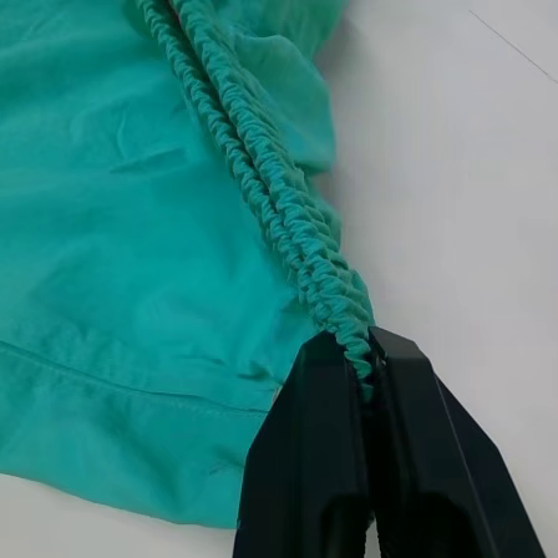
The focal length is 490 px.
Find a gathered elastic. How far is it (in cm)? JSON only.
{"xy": [284, 211], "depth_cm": 9.1}
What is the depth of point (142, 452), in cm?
14.4
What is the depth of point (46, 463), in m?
0.149
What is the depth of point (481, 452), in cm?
6.6
